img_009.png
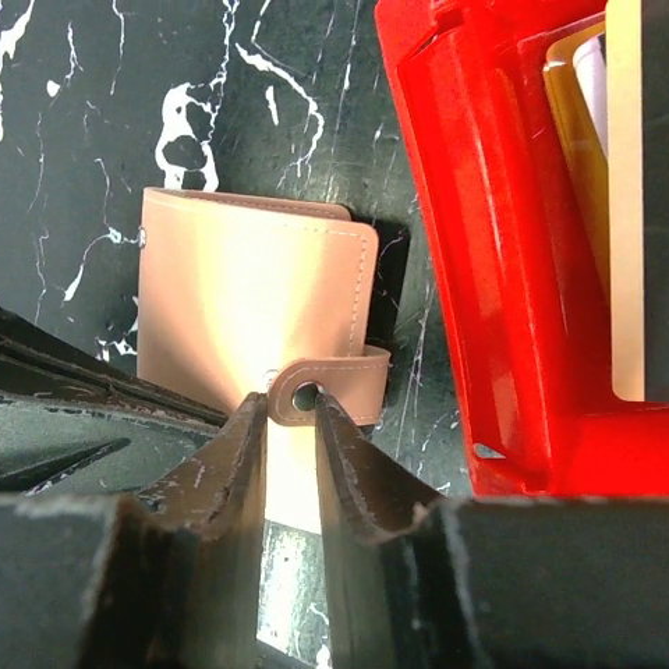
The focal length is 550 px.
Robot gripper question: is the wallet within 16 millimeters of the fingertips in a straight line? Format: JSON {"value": false}
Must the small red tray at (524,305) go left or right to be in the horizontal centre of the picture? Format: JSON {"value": "left"}
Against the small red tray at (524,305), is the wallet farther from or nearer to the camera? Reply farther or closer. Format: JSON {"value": "farther"}
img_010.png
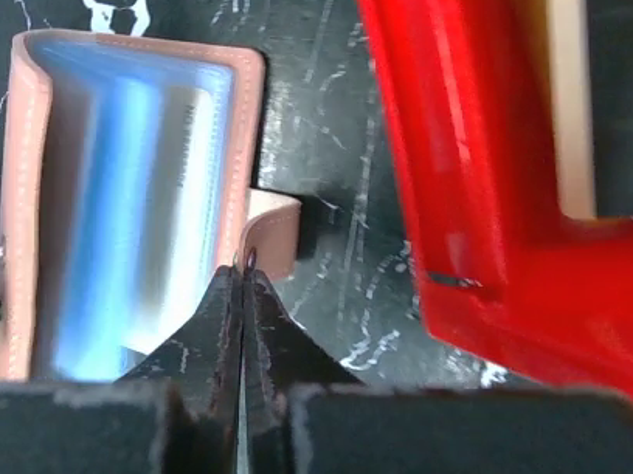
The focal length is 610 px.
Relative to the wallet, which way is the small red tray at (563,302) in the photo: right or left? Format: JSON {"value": "right"}
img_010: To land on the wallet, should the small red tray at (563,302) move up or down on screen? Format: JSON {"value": "up"}
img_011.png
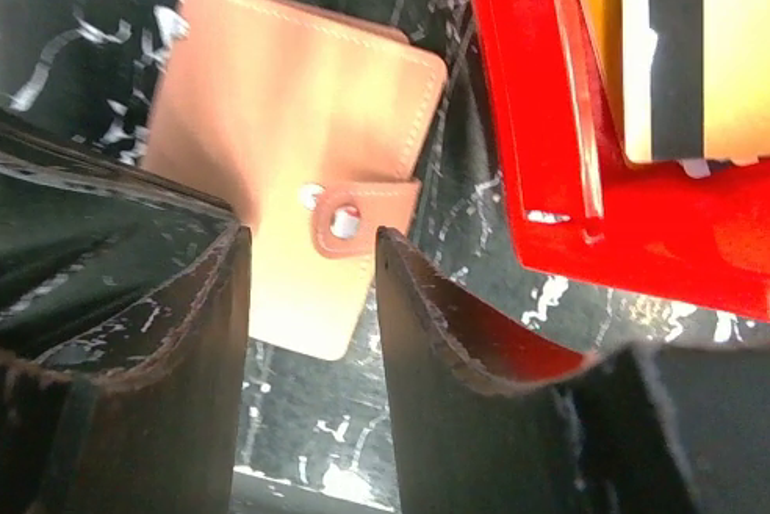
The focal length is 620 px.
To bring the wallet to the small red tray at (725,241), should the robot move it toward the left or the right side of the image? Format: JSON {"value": "right"}
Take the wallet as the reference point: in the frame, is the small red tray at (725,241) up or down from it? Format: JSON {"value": "down"}
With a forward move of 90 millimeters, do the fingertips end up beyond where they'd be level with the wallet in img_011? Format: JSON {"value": true}
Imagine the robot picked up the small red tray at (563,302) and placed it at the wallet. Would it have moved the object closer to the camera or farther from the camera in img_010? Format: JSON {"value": "farther"}
